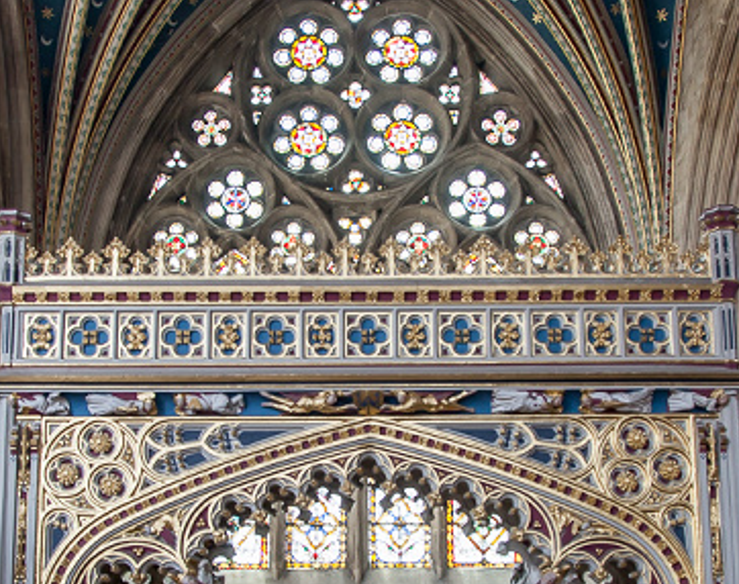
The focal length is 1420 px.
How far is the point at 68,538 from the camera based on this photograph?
22.6ft

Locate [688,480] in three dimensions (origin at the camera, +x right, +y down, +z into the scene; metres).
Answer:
(1.59, 0.94, 7.03)

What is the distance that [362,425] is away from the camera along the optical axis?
23.2 ft

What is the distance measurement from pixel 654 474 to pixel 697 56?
31.3ft

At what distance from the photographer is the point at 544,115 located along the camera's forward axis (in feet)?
61.0

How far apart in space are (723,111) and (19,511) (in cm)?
1053

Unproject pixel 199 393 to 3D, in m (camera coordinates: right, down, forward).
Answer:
(-0.85, 0.51, 7.09)

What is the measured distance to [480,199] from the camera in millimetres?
18545

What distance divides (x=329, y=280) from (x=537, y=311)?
107cm

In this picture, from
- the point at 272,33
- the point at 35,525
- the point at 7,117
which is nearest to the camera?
the point at 35,525

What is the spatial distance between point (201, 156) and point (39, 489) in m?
11.8

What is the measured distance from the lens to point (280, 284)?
724 centimetres

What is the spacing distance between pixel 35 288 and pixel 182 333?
0.78 m

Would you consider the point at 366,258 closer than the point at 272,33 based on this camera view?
Yes

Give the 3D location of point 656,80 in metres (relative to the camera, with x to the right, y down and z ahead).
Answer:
(3.27, -2.40, 16.42)

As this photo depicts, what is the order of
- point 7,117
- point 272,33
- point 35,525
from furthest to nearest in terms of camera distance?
point 272,33
point 7,117
point 35,525

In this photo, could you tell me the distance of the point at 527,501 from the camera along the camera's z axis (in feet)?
23.0

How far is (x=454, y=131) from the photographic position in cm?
1864

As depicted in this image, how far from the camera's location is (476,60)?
18.9 meters

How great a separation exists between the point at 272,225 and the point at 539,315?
11.3m

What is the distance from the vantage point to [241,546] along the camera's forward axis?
15.7m

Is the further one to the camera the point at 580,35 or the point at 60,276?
the point at 580,35

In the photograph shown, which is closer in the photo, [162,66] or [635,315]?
[635,315]
